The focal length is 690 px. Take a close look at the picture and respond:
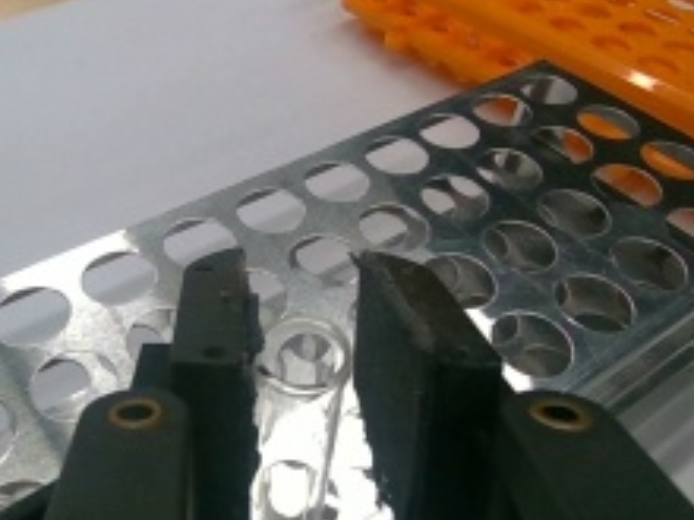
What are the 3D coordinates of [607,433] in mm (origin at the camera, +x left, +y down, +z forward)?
(-25, 17, 72)

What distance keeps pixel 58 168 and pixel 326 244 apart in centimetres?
17.9

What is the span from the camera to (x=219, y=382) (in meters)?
0.077

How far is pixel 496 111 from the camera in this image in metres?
0.245

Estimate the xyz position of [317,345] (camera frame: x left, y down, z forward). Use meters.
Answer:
(0.007, 0.020, 0.157)

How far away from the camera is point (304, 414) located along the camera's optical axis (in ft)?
0.453

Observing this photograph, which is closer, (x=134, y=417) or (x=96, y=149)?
(x=134, y=417)

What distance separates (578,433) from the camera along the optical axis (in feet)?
0.236

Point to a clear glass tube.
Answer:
(301, 379)

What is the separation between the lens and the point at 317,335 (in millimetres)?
159

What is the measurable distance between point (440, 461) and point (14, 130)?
0.307m

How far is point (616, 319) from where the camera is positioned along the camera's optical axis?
0.178 meters

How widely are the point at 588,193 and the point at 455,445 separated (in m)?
0.145

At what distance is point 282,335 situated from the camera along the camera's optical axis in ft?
0.518

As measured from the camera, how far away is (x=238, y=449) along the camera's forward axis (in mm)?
79

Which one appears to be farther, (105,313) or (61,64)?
(61,64)

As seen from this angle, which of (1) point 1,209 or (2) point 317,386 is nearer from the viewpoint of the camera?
(2) point 317,386
